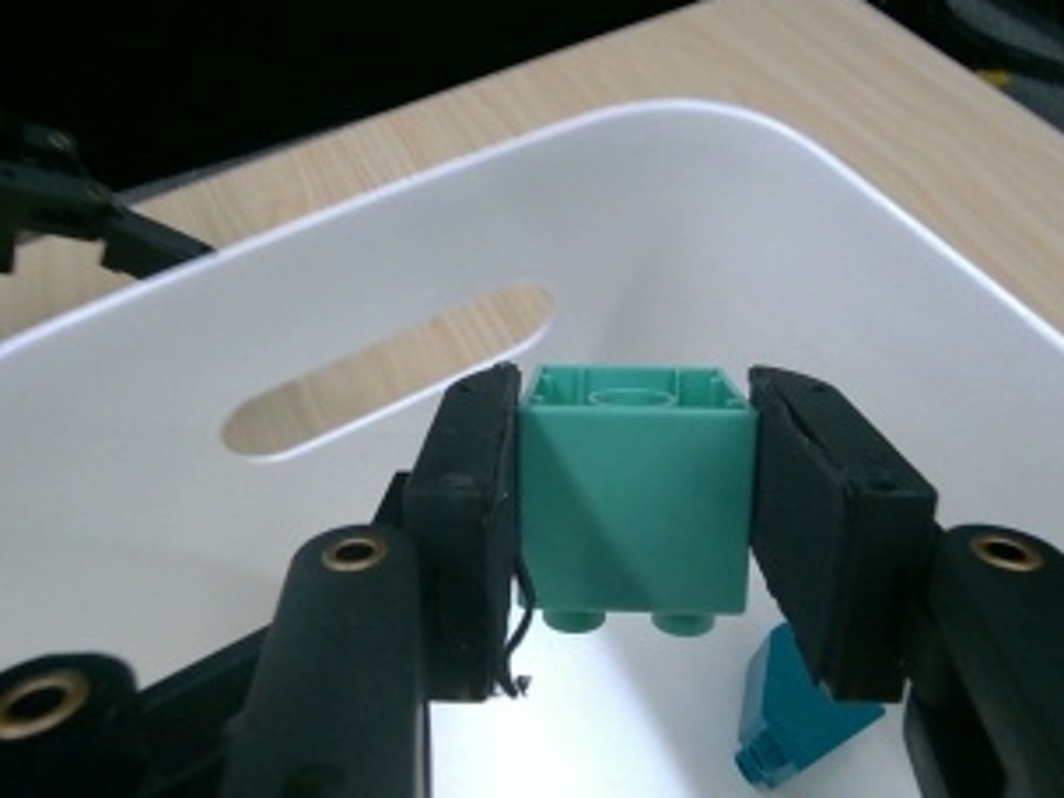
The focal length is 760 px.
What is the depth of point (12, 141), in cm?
23.5
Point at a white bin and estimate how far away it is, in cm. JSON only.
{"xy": [57, 523], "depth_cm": 15.1}
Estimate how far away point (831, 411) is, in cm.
8.8
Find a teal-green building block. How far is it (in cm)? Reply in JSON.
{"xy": [635, 432], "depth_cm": 9.7}
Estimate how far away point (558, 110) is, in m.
0.40
